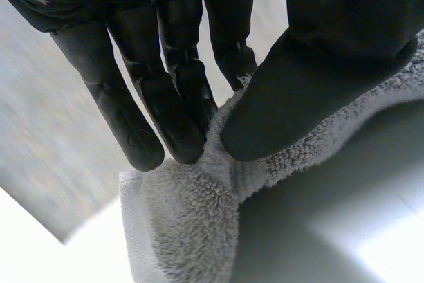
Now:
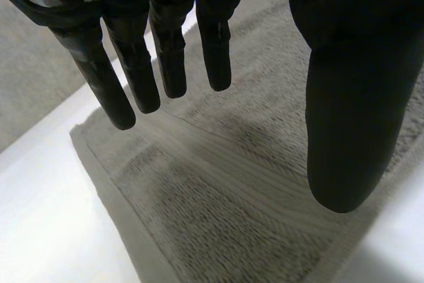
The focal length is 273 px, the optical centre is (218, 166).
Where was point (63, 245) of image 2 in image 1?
out of view
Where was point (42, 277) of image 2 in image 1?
out of view
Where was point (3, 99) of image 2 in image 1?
[93, 176]
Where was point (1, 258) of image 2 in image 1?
out of view
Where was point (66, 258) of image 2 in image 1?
out of view
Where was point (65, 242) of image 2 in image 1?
out of view
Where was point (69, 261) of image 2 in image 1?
out of view
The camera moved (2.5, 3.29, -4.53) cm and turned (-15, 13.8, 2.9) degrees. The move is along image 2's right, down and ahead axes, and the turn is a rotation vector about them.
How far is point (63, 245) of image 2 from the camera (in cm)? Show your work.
Same point in image 1: out of view, so can't triangulate
Depth by eye ≈ 27.9 cm
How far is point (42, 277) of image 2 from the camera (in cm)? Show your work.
Same point in image 1: out of view, so can't triangulate
Depth by eye ≈ 26.5 cm
